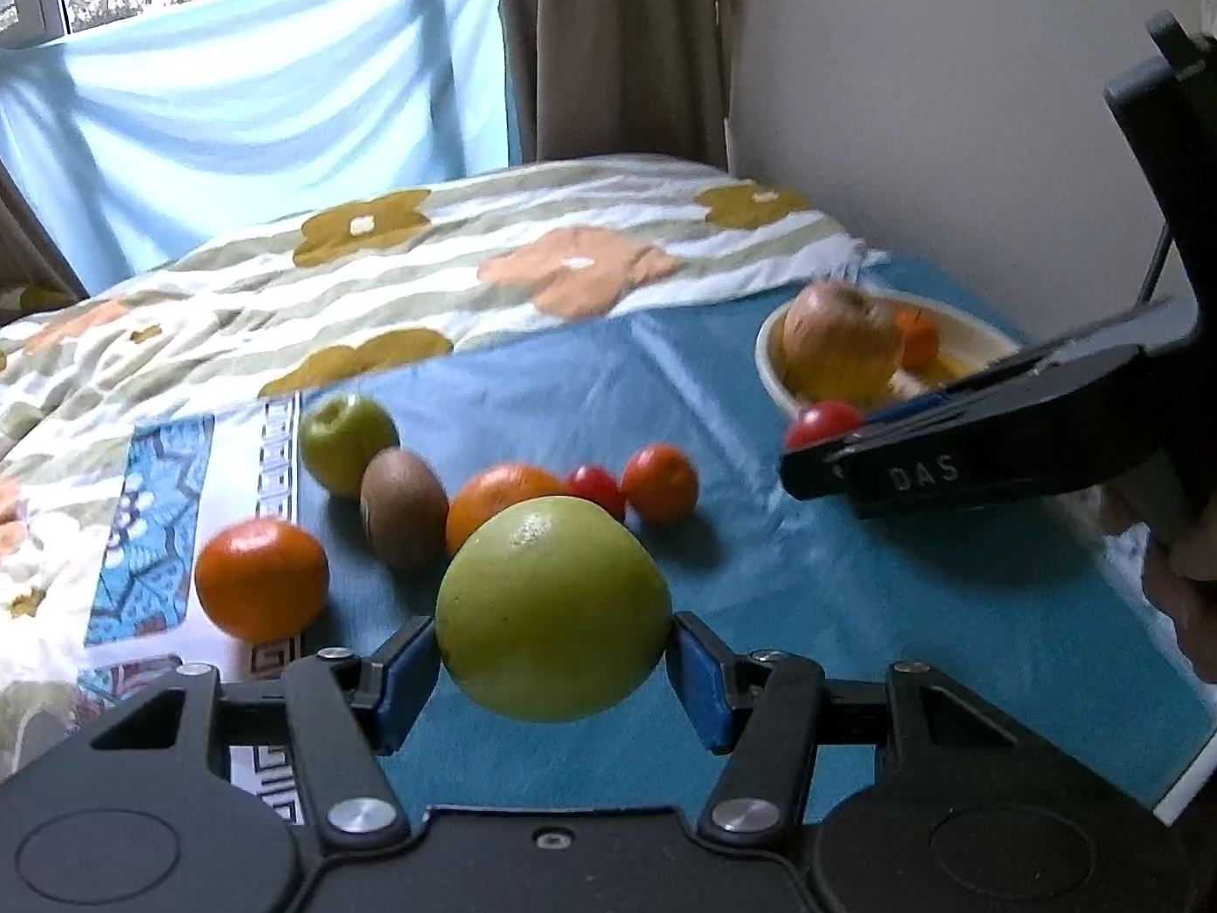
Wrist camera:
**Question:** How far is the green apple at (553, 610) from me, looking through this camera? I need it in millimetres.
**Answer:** 126 millimetres

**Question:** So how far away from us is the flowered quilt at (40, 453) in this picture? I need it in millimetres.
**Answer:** 752 millimetres

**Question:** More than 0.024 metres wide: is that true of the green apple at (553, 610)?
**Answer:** Yep

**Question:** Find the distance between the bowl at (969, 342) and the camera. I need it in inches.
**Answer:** 14.8 inches

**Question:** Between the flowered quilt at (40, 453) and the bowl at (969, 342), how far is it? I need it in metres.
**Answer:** 1.125 metres

